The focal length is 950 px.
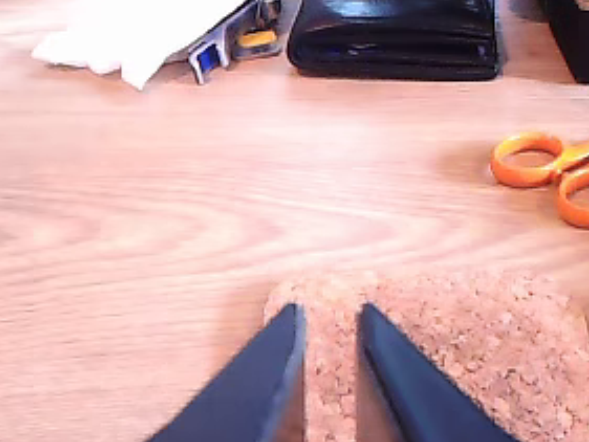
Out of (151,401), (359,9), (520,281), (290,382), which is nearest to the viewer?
(290,382)

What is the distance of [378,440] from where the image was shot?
108 millimetres

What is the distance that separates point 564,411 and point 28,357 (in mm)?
163

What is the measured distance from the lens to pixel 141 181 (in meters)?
0.375

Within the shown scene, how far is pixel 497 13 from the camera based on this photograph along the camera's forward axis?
1.549ft

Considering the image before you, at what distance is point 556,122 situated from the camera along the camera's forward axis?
39.5 centimetres

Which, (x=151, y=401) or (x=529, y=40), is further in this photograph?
(x=529, y=40)

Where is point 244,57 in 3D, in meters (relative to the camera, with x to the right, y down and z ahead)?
(-0.024, -0.078, 0.449)

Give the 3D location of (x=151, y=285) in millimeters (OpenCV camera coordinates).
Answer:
(-48, 22, 329)

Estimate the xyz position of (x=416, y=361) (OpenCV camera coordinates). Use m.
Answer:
(0.014, 0.016, 0.112)

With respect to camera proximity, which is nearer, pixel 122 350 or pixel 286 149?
pixel 122 350

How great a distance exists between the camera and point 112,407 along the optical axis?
11.41 inches

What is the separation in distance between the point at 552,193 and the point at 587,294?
53mm

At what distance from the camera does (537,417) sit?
272 millimetres

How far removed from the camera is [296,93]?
1.384 ft

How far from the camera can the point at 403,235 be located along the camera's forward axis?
1.127ft

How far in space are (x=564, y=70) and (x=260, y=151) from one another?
0.483 feet

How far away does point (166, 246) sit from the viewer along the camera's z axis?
13.56 inches

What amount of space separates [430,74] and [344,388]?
186mm

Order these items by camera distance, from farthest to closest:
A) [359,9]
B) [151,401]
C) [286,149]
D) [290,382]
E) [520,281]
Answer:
[359,9], [286,149], [520,281], [151,401], [290,382]

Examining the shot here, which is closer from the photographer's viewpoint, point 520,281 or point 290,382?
point 290,382

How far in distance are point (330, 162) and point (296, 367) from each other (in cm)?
27.1
